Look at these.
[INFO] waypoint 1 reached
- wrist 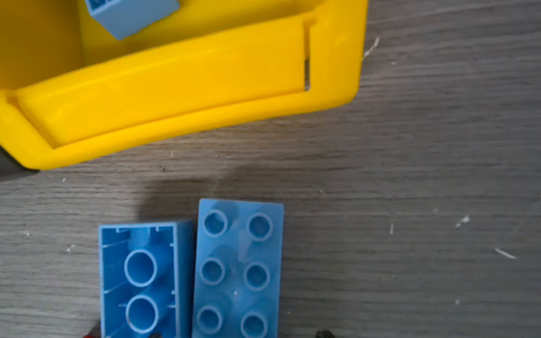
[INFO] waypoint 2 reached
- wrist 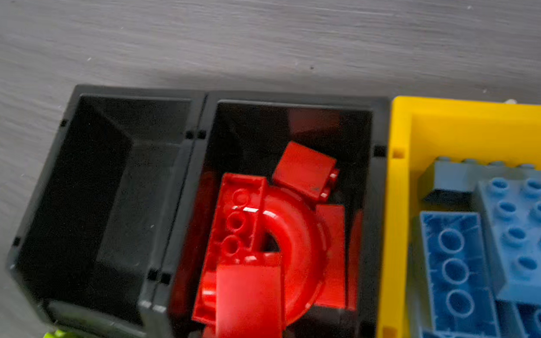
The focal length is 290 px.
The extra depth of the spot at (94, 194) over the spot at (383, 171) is 8.1 cm.
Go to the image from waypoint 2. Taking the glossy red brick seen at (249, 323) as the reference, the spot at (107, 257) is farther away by 17.5 cm.
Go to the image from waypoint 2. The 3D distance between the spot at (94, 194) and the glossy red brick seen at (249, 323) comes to 22.9 cm.
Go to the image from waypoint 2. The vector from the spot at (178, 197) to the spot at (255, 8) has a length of 24.8 cm.
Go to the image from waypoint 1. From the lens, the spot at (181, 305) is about 10.1 cm away.
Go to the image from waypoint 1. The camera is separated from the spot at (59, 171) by 13.2 cm.
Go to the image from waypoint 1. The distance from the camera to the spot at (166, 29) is 12.8 cm.
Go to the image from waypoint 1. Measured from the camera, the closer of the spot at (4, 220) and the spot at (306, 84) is the spot at (306, 84).
